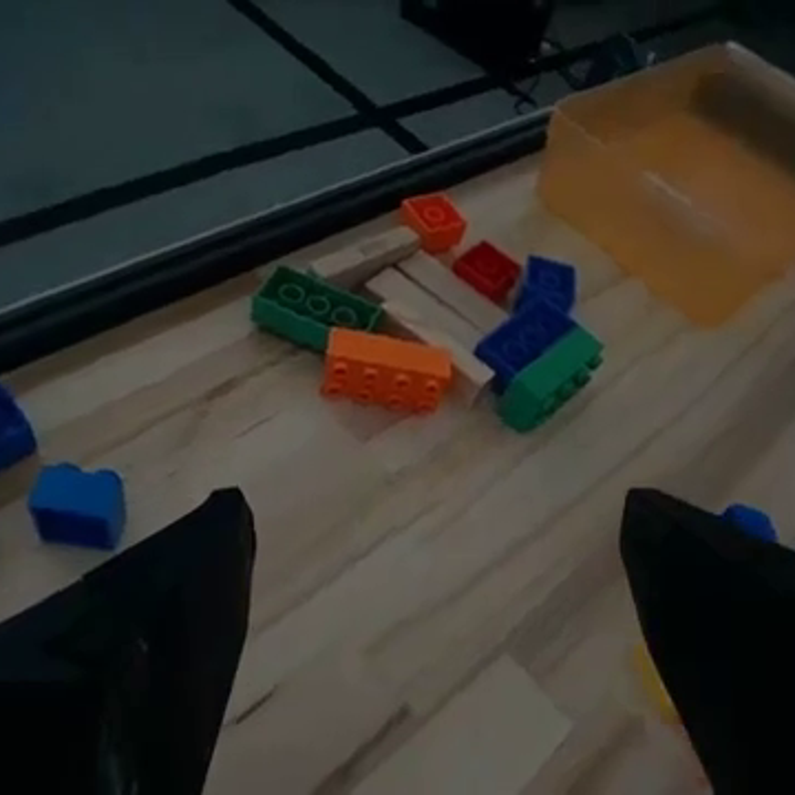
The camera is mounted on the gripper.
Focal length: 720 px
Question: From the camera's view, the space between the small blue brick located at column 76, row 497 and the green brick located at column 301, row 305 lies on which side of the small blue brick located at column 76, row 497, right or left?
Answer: right

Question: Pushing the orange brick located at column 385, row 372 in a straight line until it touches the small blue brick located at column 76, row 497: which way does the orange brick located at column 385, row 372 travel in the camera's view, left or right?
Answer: left

